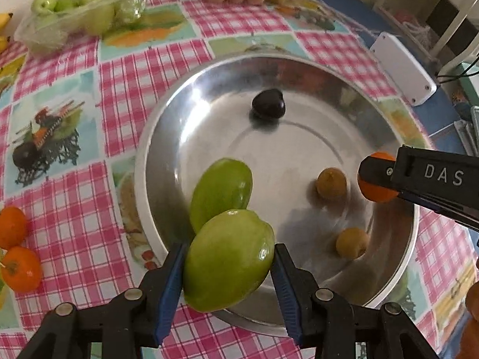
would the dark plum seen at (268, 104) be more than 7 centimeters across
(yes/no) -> No
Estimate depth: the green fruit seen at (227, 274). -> 9.5 centimeters
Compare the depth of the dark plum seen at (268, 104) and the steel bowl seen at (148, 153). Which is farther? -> The dark plum
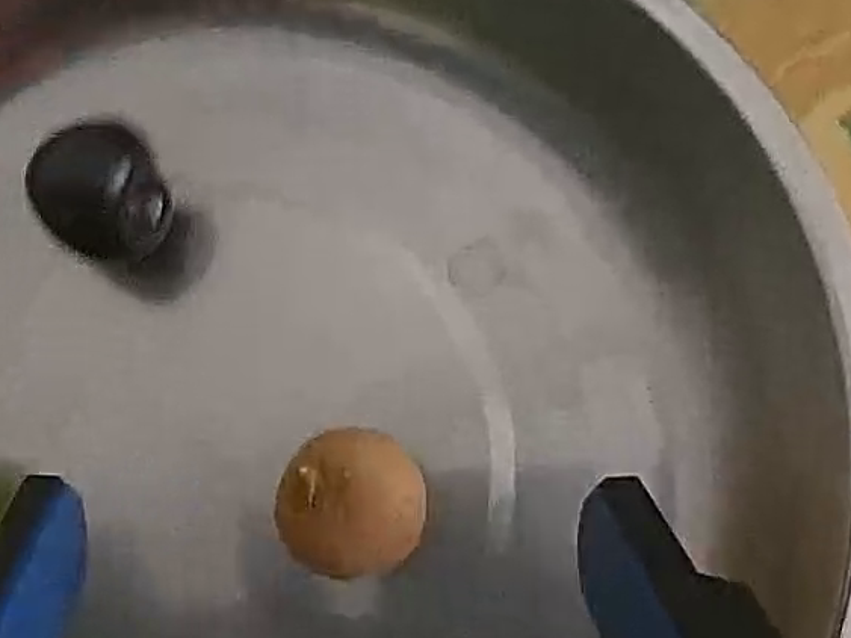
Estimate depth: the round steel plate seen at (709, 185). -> 14.7 centimeters
